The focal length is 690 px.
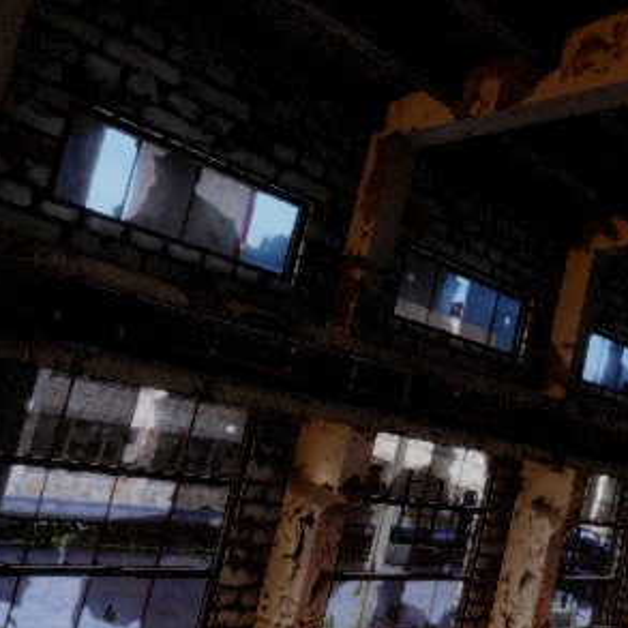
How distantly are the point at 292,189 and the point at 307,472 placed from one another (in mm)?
3435

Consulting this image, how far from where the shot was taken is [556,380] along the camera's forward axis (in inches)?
432

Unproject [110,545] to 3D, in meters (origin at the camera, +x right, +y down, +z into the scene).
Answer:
(-7.05, 8.21, 24.91)

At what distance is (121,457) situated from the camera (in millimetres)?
37510

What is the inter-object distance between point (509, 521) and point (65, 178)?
826 cm

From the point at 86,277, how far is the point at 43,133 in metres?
1.66

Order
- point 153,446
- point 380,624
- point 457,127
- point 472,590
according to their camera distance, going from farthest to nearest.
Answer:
point 153,446
point 380,624
point 472,590
point 457,127

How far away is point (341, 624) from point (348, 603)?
2.40 metres

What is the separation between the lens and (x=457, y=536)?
3486 cm

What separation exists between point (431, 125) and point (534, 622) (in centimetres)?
765

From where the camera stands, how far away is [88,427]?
2039 inches

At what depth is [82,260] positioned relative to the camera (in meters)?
6.23

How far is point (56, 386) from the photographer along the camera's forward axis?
85.8 ft

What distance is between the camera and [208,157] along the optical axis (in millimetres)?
7914

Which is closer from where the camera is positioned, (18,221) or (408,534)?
(18,221)

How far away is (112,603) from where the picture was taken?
781 inches

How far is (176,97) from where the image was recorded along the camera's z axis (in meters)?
7.65

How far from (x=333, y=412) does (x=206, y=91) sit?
3.81 meters

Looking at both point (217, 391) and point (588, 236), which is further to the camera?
point (588, 236)

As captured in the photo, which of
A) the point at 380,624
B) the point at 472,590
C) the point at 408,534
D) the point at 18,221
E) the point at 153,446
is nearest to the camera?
the point at 18,221

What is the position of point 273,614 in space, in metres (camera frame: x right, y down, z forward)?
(-0.46, 3.59, 8.16)

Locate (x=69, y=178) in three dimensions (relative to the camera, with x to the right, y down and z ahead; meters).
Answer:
(-2.66, -1.48, 8.07)

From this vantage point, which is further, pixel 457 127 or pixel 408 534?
pixel 408 534
